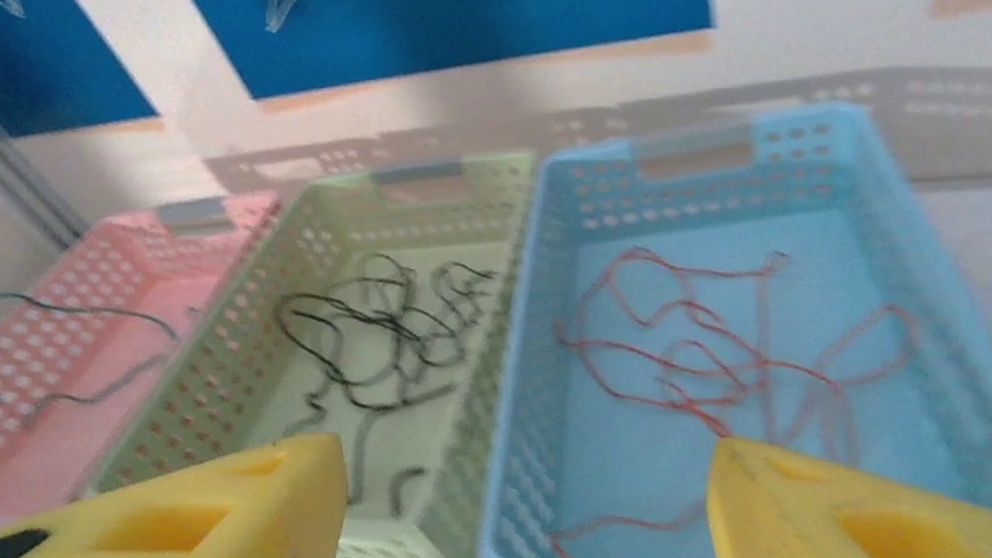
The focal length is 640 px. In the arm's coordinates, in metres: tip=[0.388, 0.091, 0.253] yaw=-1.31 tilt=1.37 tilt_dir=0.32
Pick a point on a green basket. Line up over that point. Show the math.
Green basket: pixel (488, 172)
Where the gripper would land: below the image
Offset right in the image ≈ -0.075 m
Offset up in the image ≈ 0.356 m
Image right, in the arm's axes = (cos(yaw), sin(yaw)) = (cos(-1.31), sin(-1.31)) = (0.258, -0.966)
Image up, in the arm's axes = (-sin(yaw), cos(yaw)) = (0.966, 0.258)
Move = offset right × image right + offset up × image up = -0.075 × (0.258, -0.966) + 0.356 × (0.966, 0.258) = (0.325, 0.164) m
Target = tip + move = (0.388, 0.091) + (0.325, 0.164) = (0.713, 0.255) m
Distance to move = √(0.325² + 0.164²) = 0.364 m
Lined up to begin with (within 0.02 m)? 0.364 ≥ 0.02, so no
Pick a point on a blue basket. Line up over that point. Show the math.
Blue basket: pixel (847, 131)
Where the gripper would land: below the image
Offset right in the image ≈ 0.163 m
Offset up in the image ≈ 0.301 m
Image right, in the arm's axes = (cos(yaw), sin(yaw)) = (cos(-1.31), sin(-1.31)) = (0.258, -0.966)
Image up, in the arm's axes = (-sin(yaw), cos(yaw)) = (0.966, 0.258)
Move = offset right × image right + offset up × image up = 0.163 × (0.258, -0.966) + 0.301 × (0.966, 0.258) = (0.333, -0.080) m
Target = tip + move = (0.388, 0.091) + (0.333, -0.080) = (0.721, 0.011) m
Distance to move = √(0.333² + (-0.080)²) = 0.342 m
Lined up to begin with (within 0.02 m)? 0.342 ≥ 0.02, so no
